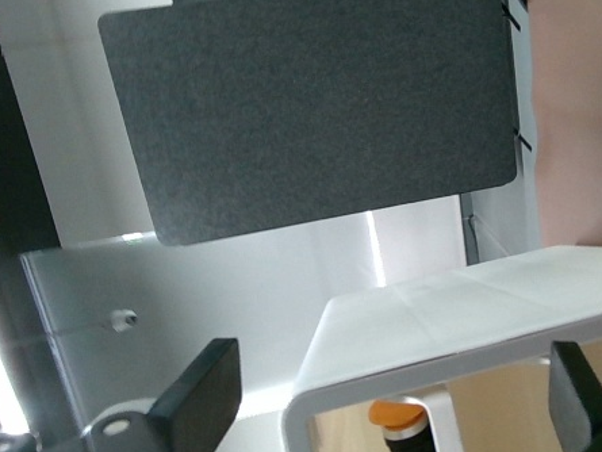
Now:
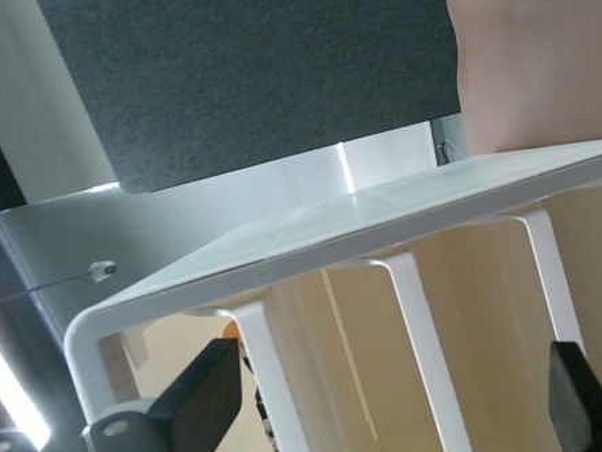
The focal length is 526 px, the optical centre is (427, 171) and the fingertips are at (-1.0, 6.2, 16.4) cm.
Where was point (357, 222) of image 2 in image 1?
[527, 321]
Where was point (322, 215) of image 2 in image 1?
[445, 302]
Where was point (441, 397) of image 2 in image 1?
out of view
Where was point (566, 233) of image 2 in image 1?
out of view
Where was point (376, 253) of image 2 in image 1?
[550, 353]
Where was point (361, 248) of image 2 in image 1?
[542, 348]
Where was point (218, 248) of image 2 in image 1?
[356, 329]
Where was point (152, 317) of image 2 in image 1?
[356, 401]
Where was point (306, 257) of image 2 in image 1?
[496, 353]
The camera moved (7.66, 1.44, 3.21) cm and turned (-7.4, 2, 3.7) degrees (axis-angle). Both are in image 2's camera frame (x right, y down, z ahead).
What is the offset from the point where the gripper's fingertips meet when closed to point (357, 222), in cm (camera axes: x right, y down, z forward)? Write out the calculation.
Same point in image 1: (527, 321)
Lens distortion: small
With the camera's turn undone = (527, 321) rotated by (7.4, -2, -3.7) degrees = (513, 243)
Disparity in x = 513 - 357 = 156 px
Pixels from centre = 513 - 427 = 86 px
Depth = (focal length × move right - pixels from centre × move ahead) / disparity = (526 × 7.66 - 86 × 3.21) / 156 = (4029.16 - 276.06) / 156 = 3753.1 / 156 = 24.1 cm
Right of the camera = (x - centre x) × depth / focal length = (357 - 427) × 24.1 / 526 = -3.2 cm
Down from the camera = (y - centre y) × depth / focal length = (222 - 171) × 24.1 / 526 = 2.3 cm
From the fingertips = (right, down, depth) - fingertips = (-3.2, 2.3, 24.1) - (-1.0, 6.2, 16.4) = (-2.2, -3.9, 7.7) cm
Between the fingers? no
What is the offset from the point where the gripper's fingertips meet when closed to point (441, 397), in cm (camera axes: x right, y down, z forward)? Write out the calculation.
Same point in image 1: out of view, so can't triangulate
Depth by eye ≈ 22.9 cm
Right of the camera = (x - centre x) × depth / focal length = (441 - 427) × 22.9 / 526 = 0.6 cm
Down from the camera = (y - centre y) × depth / focal length = (397 - 171) × 22.9 / 526 = 9.8 cm
From the fingertips = (right, down, depth) - fingertips = (0.6, 9.8, 22.9) - (-1.0, 6.2, 16.4) = (1.6, 3.6, 6.5) cm
Between the fingers? no
